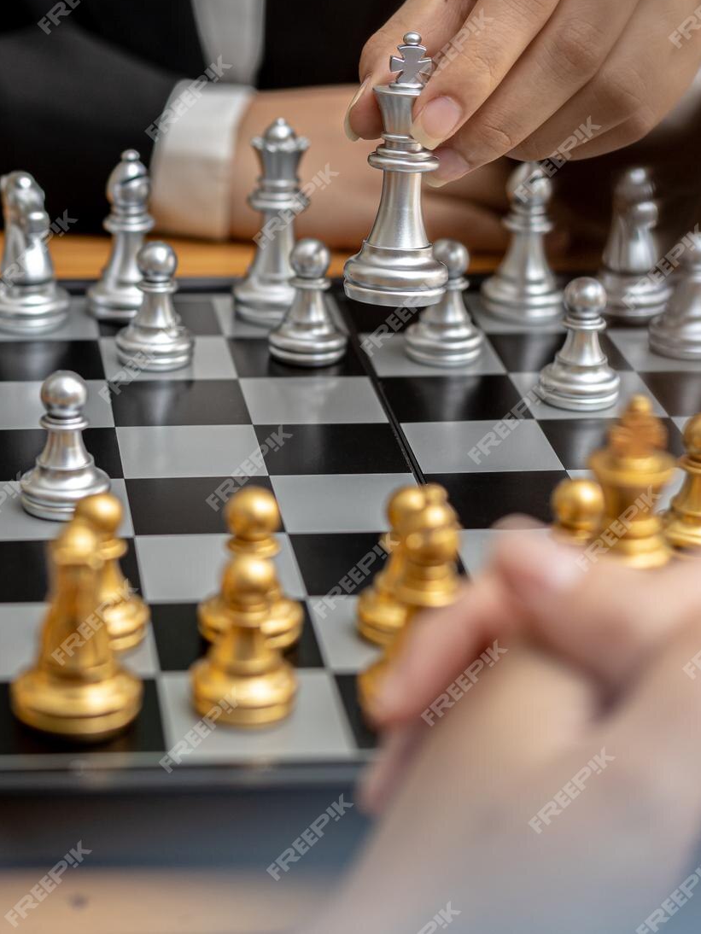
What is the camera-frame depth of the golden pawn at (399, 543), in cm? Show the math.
Edge pixels: (436, 484), (385, 647)
True span across the line of sight ~ 3.5 cm
Span in pixels = sqrt((436 - 385)**2 + (647 - 484)**2) = 171 px
Focal length ~ 2860 px
Distance = focal length * true span / span in pixels = 2860 * 3.5 / 171 = 58.5 cm
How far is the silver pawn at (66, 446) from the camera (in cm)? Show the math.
Edge pixels: (78, 374), (46, 519)
True span across the line of sight ~ 3.3 cm
Span in pixels = sqrt((78 - 46)**2 + (519 - 374)**2) = 148 px
Distance = focal length * true span / span in pixels = 2860 * 3.3 / 148 = 63.8 cm
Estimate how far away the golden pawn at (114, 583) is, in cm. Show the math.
Edge pixels: (91, 494), (137, 645)
True span across the line of sight ~ 3.2 cm
Span in pixels = sqrt((137 - 91)**2 + (645 - 494)**2) = 158 px
Distance = focal length * true span / span in pixels = 2860 * 3.2 / 158 = 57.9 cm
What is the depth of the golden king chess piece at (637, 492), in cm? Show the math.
Edge pixels: (637, 394), (645, 569)
True span across the line of sight ~ 3.7 cm
Span in pixels = sqrt((645 - 637)**2 + (569 - 394)**2) = 175 px
Distance = focal length * true span / span in pixels = 2860 * 3.7 / 175 = 60.5 cm
